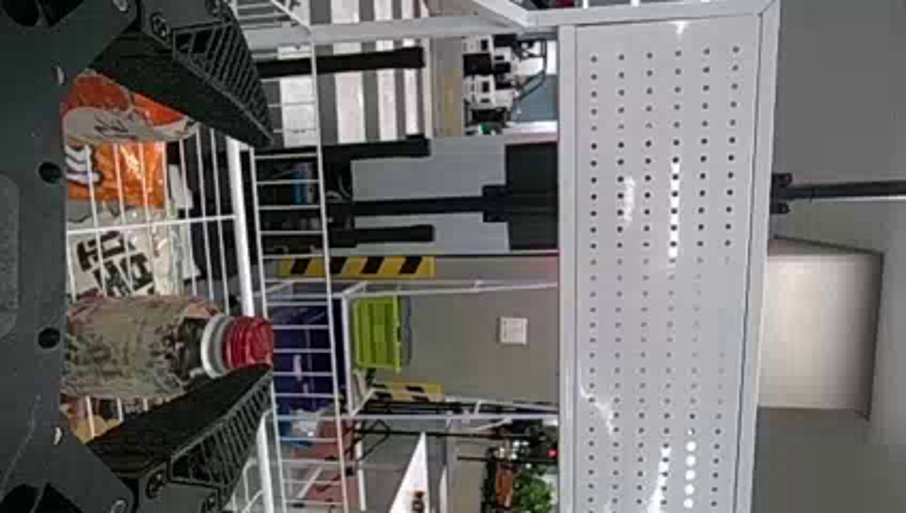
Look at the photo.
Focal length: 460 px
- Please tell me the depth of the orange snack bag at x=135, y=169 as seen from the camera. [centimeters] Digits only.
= 49.1
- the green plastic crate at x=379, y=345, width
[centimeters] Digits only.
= 19.5
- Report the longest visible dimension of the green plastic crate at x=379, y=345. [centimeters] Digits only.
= 29.4
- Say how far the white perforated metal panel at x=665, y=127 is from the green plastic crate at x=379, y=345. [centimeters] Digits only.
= 167.3
